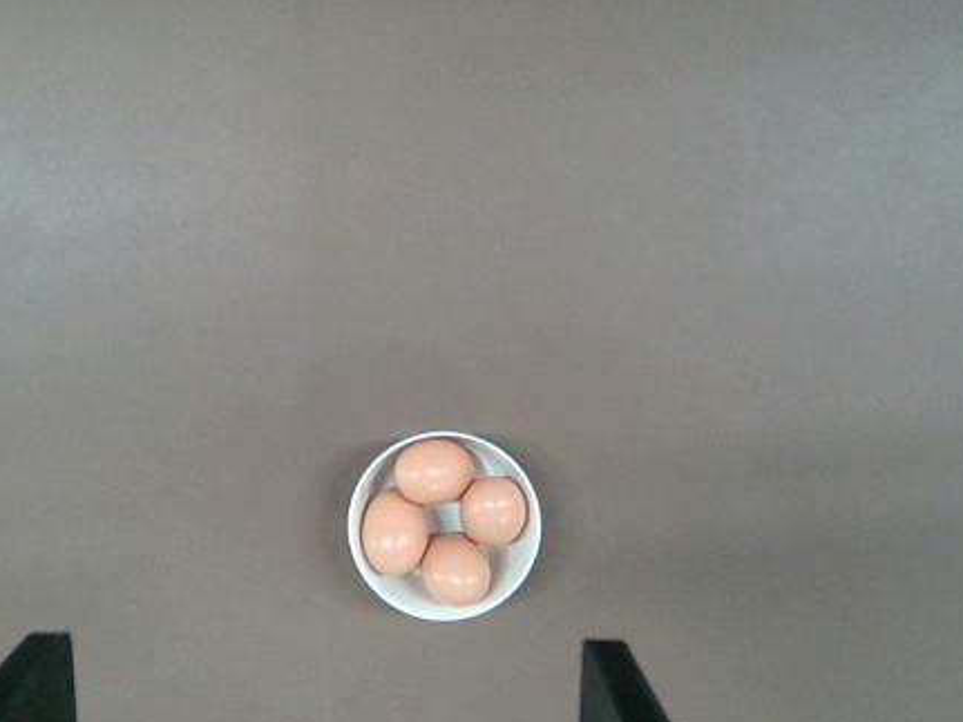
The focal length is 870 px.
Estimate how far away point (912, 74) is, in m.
0.554
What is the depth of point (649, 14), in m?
0.555
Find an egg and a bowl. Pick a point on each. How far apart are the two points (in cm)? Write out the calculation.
Egg: at (434, 468), depth ≈ 53.4 cm
Bowl: at (512, 562), depth ≈ 54.9 cm
Difference across the image ≈ 8.0 cm
Depth difference = 54.9 − 53.4 = 1.5 cm
Straight-line distance = √(difference across the image² + depth difference²) = √(8.0² + 1.5²) = 8.1 cm
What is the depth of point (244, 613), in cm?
58.9
